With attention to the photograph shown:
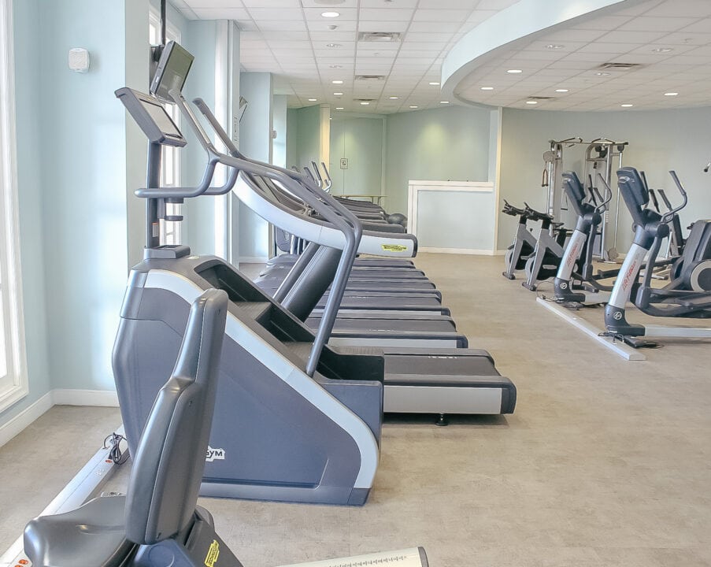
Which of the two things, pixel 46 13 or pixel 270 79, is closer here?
pixel 46 13

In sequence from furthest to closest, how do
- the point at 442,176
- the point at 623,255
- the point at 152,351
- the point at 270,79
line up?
1. the point at 442,176
2. the point at 623,255
3. the point at 270,79
4. the point at 152,351

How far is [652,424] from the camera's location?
3.44 meters

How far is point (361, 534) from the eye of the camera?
2.24 m

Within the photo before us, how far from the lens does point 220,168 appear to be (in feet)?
22.1

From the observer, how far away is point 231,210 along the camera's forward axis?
292 inches

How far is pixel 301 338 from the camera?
289 cm

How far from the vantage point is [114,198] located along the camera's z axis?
10.7 ft

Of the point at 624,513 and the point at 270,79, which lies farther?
the point at 270,79

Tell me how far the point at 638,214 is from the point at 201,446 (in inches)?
186

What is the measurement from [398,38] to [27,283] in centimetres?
571

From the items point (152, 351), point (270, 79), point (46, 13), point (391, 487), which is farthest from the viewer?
point (270, 79)

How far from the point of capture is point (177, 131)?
2.41m

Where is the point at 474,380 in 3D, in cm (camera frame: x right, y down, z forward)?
(58, 47, 331)

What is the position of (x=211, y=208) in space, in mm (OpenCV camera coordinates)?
(-1507, -787, 7156)

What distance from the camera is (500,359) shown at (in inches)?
186

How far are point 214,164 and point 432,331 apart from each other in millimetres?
2688

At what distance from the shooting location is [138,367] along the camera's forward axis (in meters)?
2.21

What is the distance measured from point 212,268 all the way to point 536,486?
1515 mm

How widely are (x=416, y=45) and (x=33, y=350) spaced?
20.5 feet

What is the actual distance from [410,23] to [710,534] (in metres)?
5.91

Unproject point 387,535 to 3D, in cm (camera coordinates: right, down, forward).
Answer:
(11, 82, 223)

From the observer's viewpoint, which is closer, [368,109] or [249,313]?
[249,313]
